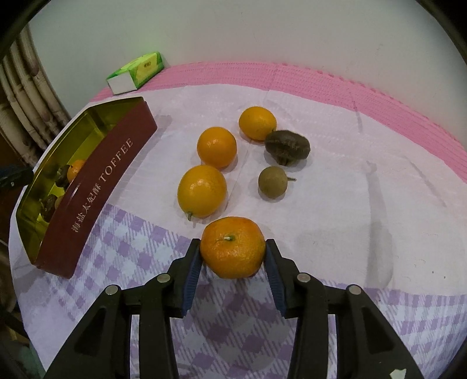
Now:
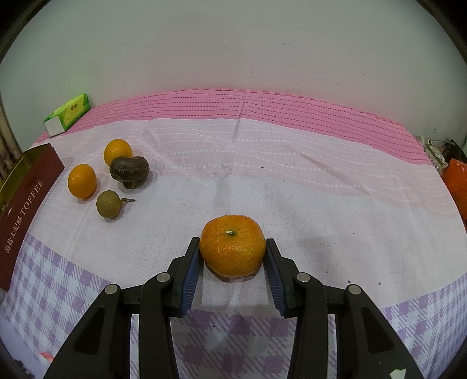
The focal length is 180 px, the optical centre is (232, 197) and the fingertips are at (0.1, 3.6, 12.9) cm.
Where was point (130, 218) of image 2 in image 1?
[296, 199]
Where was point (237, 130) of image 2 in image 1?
[361, 123]
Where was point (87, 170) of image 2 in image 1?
[227, 136]
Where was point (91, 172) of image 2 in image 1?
[231, 138]
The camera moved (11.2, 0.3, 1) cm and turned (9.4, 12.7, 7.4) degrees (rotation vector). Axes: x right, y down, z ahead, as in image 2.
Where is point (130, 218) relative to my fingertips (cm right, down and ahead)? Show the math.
Same point in image 1: (296, 199)
Lens distortion: too large to triangulate
Estimated depth ≈ 14.0 cm
Right of the camera ≈ -9.0 cm
Down from the camera ≈ 1.9 cm
From the fingertips = (right, down, depth) - fingertips = (-9.0, 1.9, 14.0) - (0.1, 3.6, 12.9) = (-9.1, -1.7, 1.1) cm
Would closing now pinch that exact spot? no
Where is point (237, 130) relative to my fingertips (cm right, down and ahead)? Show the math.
Same point in image 1: (361, 123)
Lens distortion: too large to triangulate
Estimated depth ≈ 22.6 cm
Right of the camera ≈ 0.7 cm
Down from the camera ≈ -8.8 cm
From the fingertips = (right, down, depth) - fingertips = (0.7, -8.8, 22.6) - (0.1, 3.6, 12.9) = (0.6, -12.4, 9.7) cm
Would closing now pinch that exact spot? no
